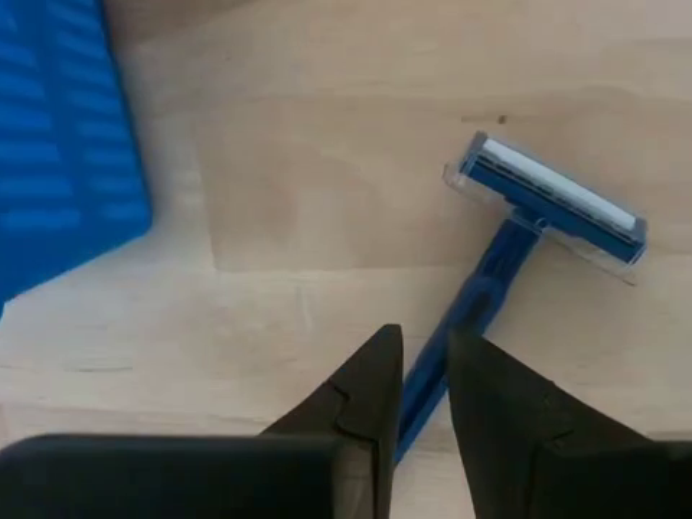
Query: Taking the blue tray near x=38, y=179 as the fixed target, in which direction, right or left, must the razor near x=499, y=175 travel within the frame?
Result: left
Query: The gripper should line up with the blue tray near x=38, y=179. Does that mean moving down or up in the image?
Result: up
Query: Considering only vertical motion in the image, which direction moves the gripper away from the razor near x=499, y=175?
Result: down
